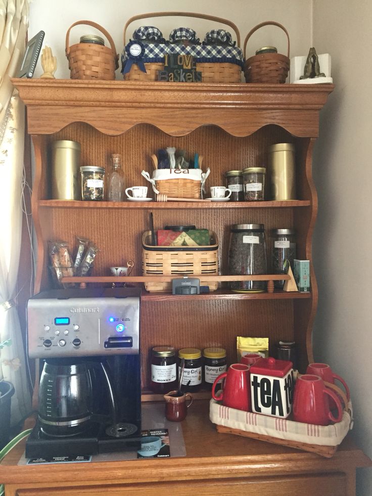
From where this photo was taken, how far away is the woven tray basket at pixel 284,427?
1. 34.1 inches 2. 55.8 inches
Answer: 2.
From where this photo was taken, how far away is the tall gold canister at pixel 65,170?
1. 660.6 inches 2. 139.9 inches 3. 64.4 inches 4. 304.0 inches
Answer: 3.
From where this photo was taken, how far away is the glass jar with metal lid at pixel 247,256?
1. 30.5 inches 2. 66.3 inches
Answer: 2.
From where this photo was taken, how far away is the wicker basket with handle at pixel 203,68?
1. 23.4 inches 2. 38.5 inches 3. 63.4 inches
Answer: 3.
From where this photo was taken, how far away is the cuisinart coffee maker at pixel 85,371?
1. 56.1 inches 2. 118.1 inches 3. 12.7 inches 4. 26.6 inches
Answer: 1.
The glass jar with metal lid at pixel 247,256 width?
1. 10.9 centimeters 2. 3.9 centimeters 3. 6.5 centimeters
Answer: 1.
